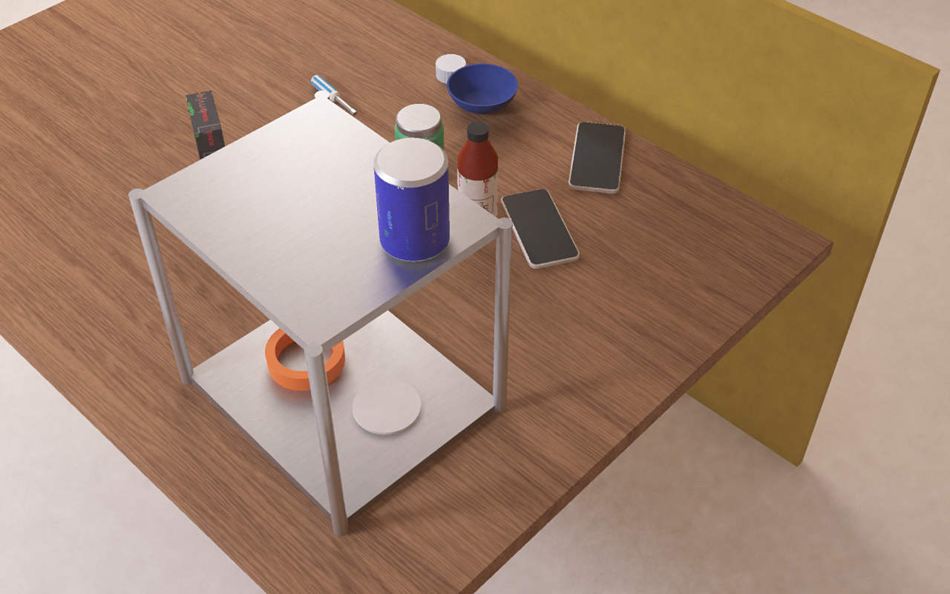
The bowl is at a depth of 6.3 ft.
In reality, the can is 0.2 ft wide.
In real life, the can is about 0.4 ft long.
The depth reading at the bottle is 5.3 ft.
